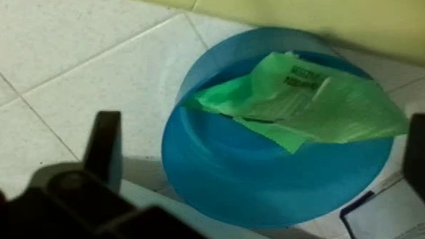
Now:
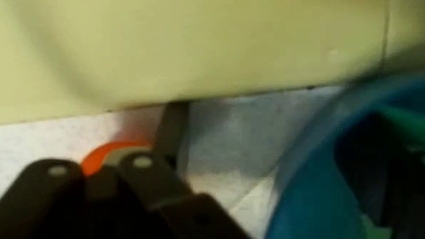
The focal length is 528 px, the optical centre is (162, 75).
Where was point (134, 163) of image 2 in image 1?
on the gripper
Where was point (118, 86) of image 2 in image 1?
out of view
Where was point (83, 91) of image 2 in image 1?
out of view
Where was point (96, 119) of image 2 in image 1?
out of view
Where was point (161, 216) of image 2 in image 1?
on the gripper
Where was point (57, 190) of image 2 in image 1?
on the gripper
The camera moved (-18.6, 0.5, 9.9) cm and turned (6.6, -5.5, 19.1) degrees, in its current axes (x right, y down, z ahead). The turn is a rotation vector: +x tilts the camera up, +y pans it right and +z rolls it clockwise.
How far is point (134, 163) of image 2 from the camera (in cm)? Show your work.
In image 1: it moves with the camera, so can't triangulate
Depth ≈ 12.2 cm
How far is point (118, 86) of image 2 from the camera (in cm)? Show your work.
In image 1: out of view, so can't triangulate
Depth ≈ 15.6 cm
